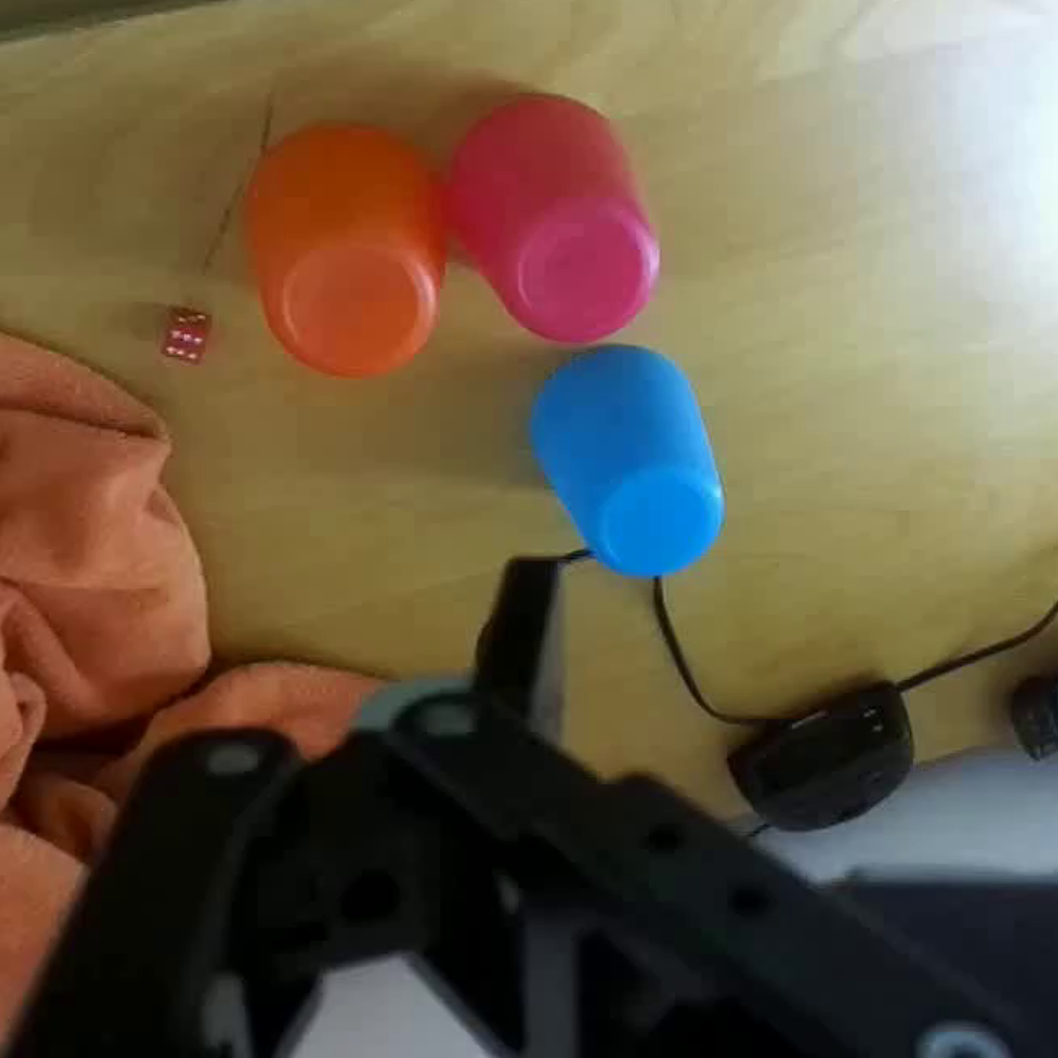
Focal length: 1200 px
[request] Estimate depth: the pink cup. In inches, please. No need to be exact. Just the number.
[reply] 15
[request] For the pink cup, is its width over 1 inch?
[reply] yes
